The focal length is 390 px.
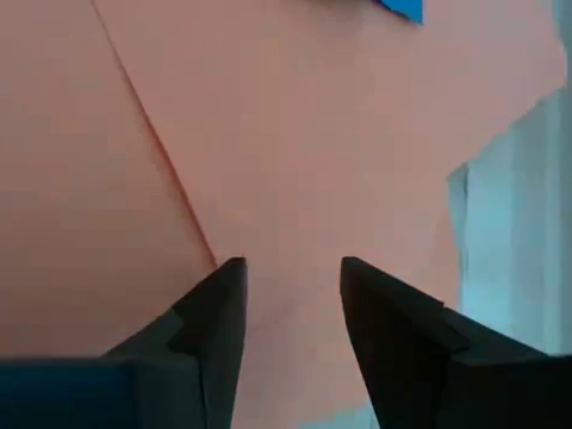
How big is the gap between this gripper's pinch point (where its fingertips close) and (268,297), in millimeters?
17

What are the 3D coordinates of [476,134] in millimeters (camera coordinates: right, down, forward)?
(95, -40, 200)

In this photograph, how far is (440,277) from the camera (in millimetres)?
175

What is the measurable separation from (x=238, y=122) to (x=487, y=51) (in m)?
0.165

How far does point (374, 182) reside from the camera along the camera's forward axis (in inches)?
6.05

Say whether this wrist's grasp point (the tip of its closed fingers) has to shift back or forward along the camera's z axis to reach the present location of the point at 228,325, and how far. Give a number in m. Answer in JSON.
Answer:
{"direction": "back", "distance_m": 0.030}

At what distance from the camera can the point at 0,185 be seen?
0.078 meters

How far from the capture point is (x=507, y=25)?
0.227 m

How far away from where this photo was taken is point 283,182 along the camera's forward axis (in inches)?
5.01

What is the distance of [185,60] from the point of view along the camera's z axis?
0.108 metres

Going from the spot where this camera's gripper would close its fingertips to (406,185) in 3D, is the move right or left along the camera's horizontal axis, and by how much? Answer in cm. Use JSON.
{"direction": "right", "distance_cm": 4.7}

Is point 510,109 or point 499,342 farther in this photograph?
point 510,109

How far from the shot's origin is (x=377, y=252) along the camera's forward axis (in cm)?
15.2

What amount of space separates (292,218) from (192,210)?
36 millimetres

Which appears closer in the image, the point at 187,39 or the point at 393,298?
the point at 393,298

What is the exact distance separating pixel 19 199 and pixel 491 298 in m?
0.202

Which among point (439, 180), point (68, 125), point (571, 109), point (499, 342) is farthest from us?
point (571, 109)

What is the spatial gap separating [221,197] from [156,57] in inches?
1.66

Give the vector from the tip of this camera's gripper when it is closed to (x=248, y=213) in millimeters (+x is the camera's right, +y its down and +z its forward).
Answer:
(-15, -19, 9)

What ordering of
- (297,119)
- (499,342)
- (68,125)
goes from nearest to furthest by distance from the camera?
(499,342)
(68,125)
(297,119)

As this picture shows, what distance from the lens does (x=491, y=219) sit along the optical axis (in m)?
0.202

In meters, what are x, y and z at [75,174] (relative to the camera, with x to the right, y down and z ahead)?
(-0.050, -0.009, 0.088)

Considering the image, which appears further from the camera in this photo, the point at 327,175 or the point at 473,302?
the point at 473,302

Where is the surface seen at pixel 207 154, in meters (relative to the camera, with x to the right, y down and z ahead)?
(-0.023, -0.018, 0.111)

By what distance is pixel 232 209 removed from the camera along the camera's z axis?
116mm

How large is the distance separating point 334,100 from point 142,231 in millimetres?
85

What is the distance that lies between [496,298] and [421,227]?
6.7 cm
